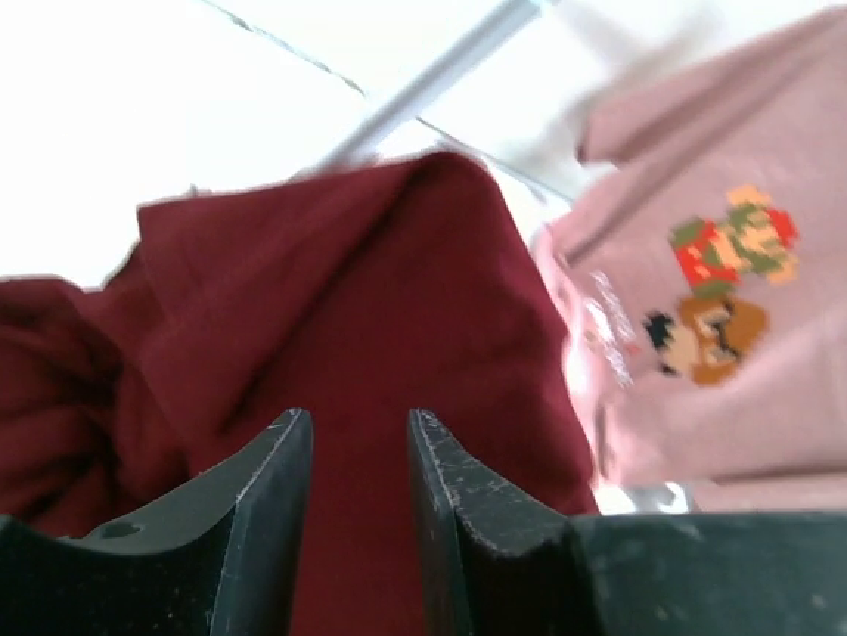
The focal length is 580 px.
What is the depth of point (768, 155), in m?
0.519
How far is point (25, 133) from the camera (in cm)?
33.4
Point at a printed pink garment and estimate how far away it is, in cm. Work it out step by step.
Position in the image: (694, 270)
Endpoints: (691, 70), (691, 496)
Apparent span = 496 - 70 = 426 px
True span ≈ 42.2 cm
Distance = focal length · true span / apparent span = 580 · 42.2 / 426 = 57.5 cm
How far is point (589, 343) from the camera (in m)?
0.623
